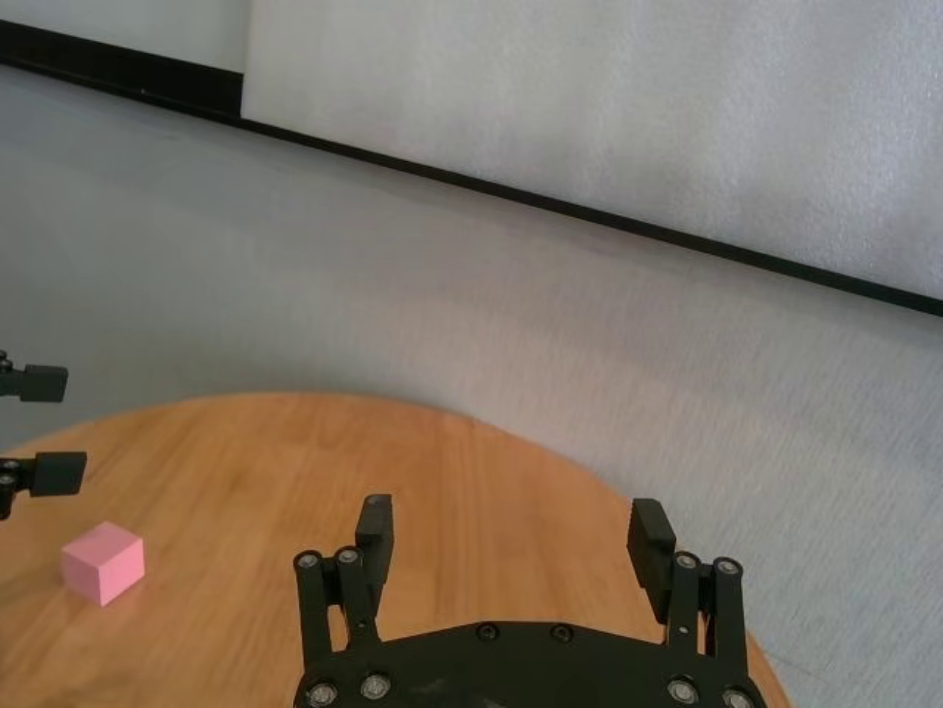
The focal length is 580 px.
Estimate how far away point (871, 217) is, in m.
0.410
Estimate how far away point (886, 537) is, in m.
0.486
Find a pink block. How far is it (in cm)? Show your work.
Location: (102, 561)
Edges: (85, 533), (124, 591)
Size in pixels = √((124 − 85)² + (591 − 533)²) = 70 px
True size ≈ 4.2 cm
Depth = focal length × true size ÷ size in pixels = 580 × 4.2 ÷ 70 = 34.8 cm
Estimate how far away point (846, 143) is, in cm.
40.5
